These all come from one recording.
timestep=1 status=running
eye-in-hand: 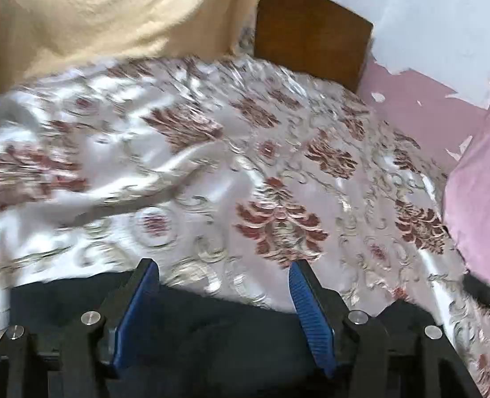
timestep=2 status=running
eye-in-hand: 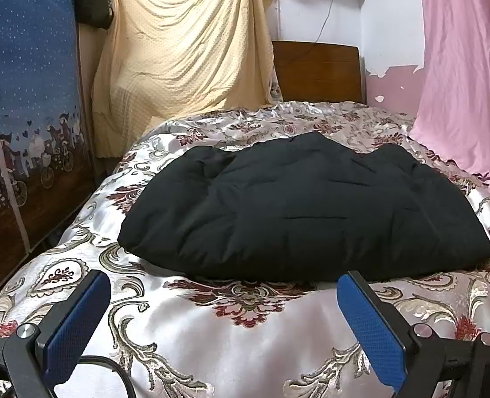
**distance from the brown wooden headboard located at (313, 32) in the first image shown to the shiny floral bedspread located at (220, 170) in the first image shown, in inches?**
Just about 49 in.

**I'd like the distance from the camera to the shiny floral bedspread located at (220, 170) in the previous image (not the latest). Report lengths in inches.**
It's 18 in away.

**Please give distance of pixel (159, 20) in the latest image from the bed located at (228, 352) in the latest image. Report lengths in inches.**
Best guess: 76 in.

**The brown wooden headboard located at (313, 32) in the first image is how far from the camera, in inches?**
That's 49 in.

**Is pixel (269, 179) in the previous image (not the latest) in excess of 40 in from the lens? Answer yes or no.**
No

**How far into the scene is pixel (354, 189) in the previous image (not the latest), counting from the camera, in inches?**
The camera is 22 in from pixel (354, 189) in the previous image (not the latest).

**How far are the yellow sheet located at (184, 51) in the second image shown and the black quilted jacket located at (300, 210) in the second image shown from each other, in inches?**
About 62 in.

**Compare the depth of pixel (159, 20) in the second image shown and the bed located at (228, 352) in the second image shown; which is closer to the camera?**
It looks like the bed located at (228, 352) in the second image shown is nearer.

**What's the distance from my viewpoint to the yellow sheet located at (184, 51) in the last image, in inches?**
Approximately 58 in.

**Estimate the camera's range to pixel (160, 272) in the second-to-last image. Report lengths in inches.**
Looks like 11 in.

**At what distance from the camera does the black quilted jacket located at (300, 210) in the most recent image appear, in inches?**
11 in, roughly.

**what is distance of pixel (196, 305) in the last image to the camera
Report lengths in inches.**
Around 8 in.

